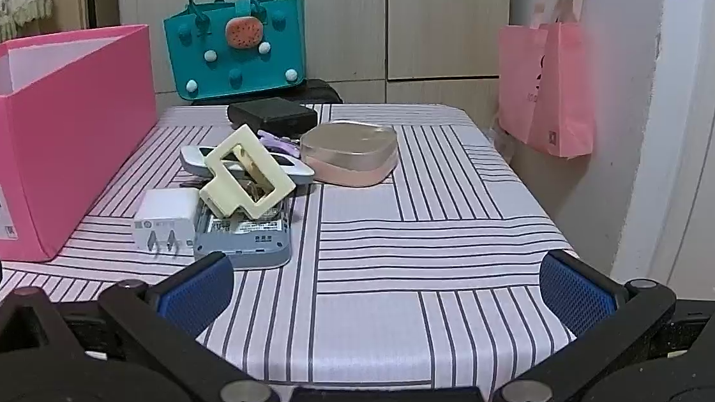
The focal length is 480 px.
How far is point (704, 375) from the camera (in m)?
0.052
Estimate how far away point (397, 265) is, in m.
0.272
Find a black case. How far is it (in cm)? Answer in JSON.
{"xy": [271, 114], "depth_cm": 43.9}
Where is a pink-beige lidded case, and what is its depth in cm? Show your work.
Location: (350, 154)
Edges: (300, 154), (398, 154)
Size in the image = 398 - 300 = 98 px
Real size ≈ 7.9 cm
Depth = focal length * real size / size in the image = 480 * 7.9 / 98 = 38.7 cm
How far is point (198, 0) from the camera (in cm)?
110.3
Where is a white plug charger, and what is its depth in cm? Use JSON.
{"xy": [166, 216], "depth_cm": 27.0}
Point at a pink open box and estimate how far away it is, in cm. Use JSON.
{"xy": [18, 129], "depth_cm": 21.2}
